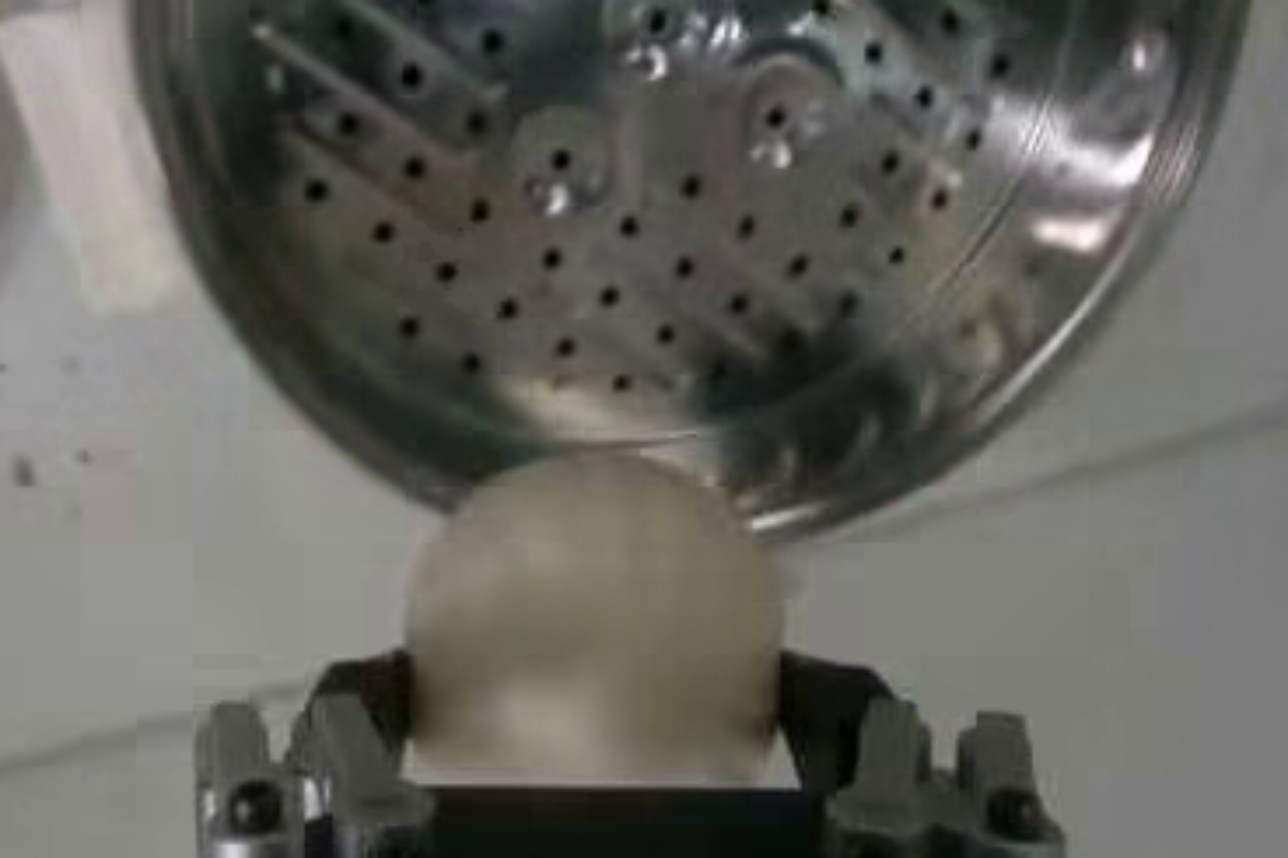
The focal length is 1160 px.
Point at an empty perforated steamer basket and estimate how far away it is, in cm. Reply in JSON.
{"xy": [285, 75], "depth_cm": 35.4}
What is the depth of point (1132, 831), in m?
0.435
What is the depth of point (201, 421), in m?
0.541
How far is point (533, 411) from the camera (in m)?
0.410
